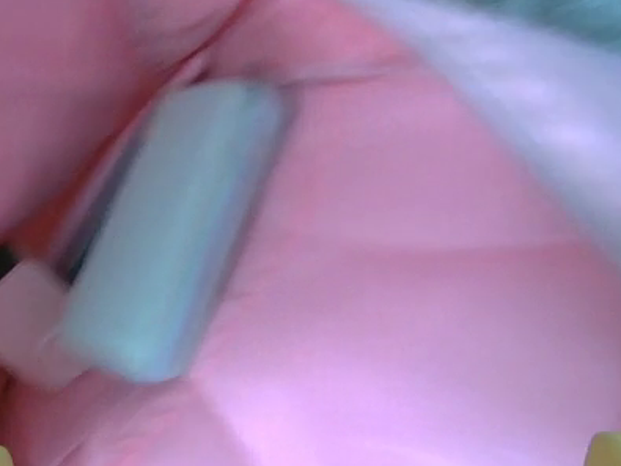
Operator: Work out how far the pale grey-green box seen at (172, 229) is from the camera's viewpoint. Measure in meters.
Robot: I'd say 0.304 meters.
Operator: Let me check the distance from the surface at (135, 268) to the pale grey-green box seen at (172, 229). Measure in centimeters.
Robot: 2.7 centimeters
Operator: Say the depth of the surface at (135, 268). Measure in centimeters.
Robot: I'd say 30.4 centimeters.
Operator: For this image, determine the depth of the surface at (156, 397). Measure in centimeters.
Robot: Estimated at 32.1 centimeters.
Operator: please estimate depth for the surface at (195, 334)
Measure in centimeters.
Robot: Its depth is about 31.6 centimeters.
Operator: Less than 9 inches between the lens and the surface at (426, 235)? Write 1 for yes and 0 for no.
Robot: 0
